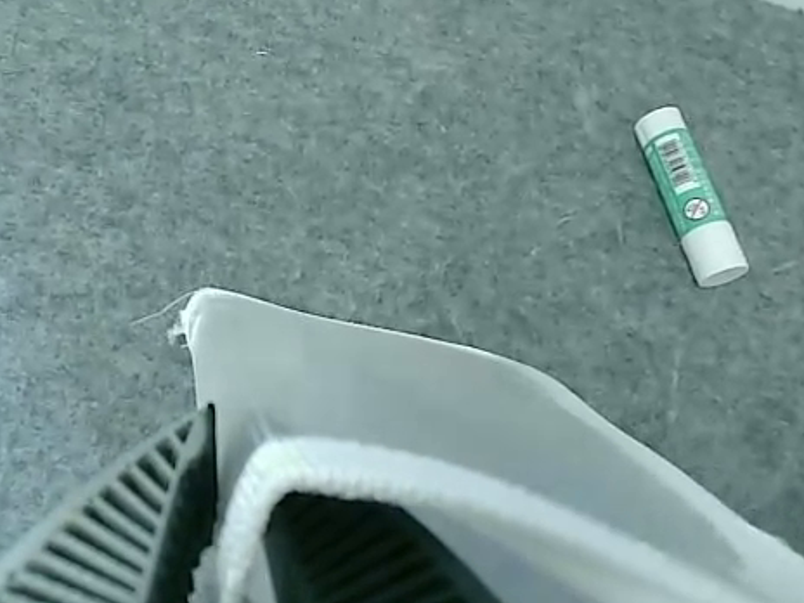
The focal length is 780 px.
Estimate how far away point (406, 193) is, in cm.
37.3
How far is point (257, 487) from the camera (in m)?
0.111
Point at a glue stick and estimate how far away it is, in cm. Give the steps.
Pixel: (704, 229)
Opposite edges: (651, 111), (726, 281)
Size in pixels = √((726 - 651)² + (281 - 111)²) = 186 px
Real size ≈ 9.7 cm
Distance = focal length × real size / size in pixels = 780 × 9.7 / 186 = 40.7 cm
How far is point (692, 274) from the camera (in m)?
0.381
